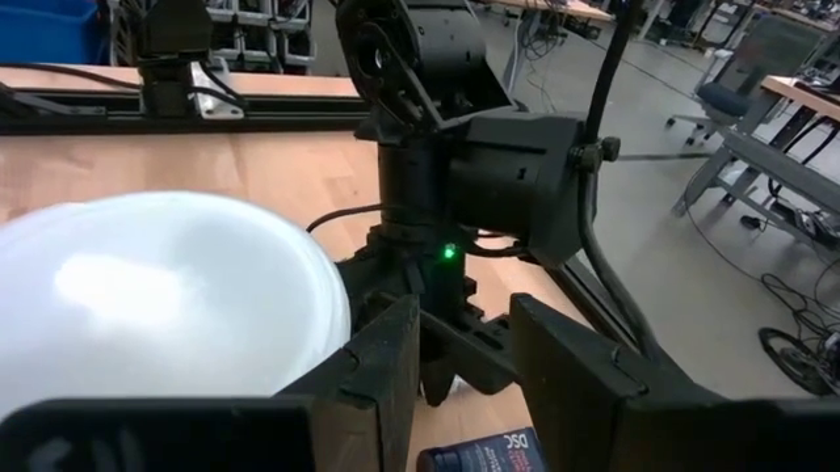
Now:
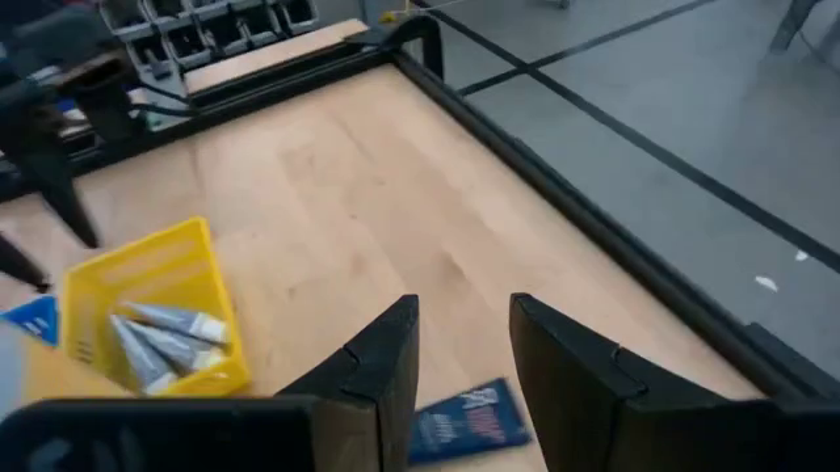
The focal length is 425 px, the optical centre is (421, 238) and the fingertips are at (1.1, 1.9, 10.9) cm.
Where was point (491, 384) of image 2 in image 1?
[522, 431]
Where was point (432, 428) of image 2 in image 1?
[485, 459]
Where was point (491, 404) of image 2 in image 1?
[524, 448]
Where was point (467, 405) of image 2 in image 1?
[508, 446]
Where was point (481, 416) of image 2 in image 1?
[517, 456]
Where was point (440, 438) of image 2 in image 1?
[492, 469]
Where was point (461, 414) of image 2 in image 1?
[504, 453]
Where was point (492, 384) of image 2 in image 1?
[523, 431]
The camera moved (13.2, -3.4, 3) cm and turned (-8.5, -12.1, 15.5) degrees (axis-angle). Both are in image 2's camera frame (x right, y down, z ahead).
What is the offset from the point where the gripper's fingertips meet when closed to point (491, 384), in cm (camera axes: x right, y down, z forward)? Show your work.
In image 1: (522, 431)
Lens distortion: small
Corrected for the turn = (522, 431) rotated by (8.5, 12.1, -15.5) degrees = (657, 326)
Parallax in x = 657 − 491 = 166 px
Pixels from centre = 657 − 421 = 236 px
Depth = (focal length × move right − pixels from centre × move ahead) / parallax = (425 × 13.2 − 236 × 3) / 166 = (5610 − 708) / 166 = 4902 / 166 = 29.5 cm
Right of the camera = (x − centre x) × depth / focal length = (491 − 421) × 29.5 / 425 = 4.9 cm
Down from the camera = (y − centre y) × depth / focal length = (384 − 238) × 29.5 / 425 = 10.1 cm
From the fingertips = (right, down, depth) − fingertips = (4.9, 10.1, 29.5) − (1.1, 1.9, 10.9) = (3.8, 8.2, 18.6) cm
Is that point where the fingertips would close? no
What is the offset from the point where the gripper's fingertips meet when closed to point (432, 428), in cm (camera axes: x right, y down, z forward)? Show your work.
In image 1: (485, 459)
Lens distortion: small
Corrected for the turn = (485, 459) rotated by (8.5, 12.1, -15.5) degrees = (624, 360)
Parallax in x = 624 − 432 = 192 px
Pixels from centre = 624 − 421 = 203 px
Depth = (focal length × move right − pixels from centre × move ahead) / parallax = (425 × 13.2 − 203 × 3) / 192 = (5610 − 609) / 192 = 5001 / 192 = 26.0 cm
Right of the camera = (x − centre x) × depth / focal length = (432 − 421) × 26.0 / 425 = 0.7 cm
Down from the camera = (y − centre y) × depth / focal length = (428 − 238) × 26.0 / 425 = 11.6 cm
From the fingertips = (right, down, depth) − fingertips = (0.7, 11.6, 26.0) − (1.1, 1.9, 10.9) = (-0.4, 9.7, 15.1) cm
Is that point where the fingertips would close? no
